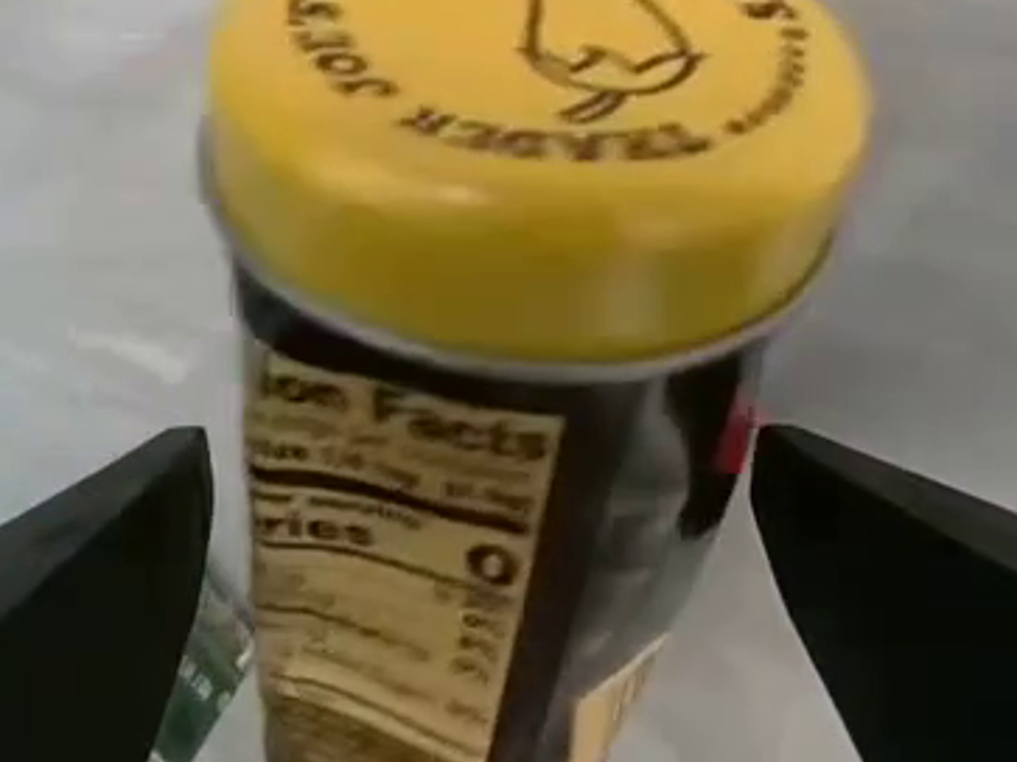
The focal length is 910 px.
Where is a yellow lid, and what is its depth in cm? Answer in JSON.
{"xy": [542, 96], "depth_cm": 6.4}
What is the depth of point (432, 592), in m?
0.082
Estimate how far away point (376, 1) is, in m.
0.071
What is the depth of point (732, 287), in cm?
6.3
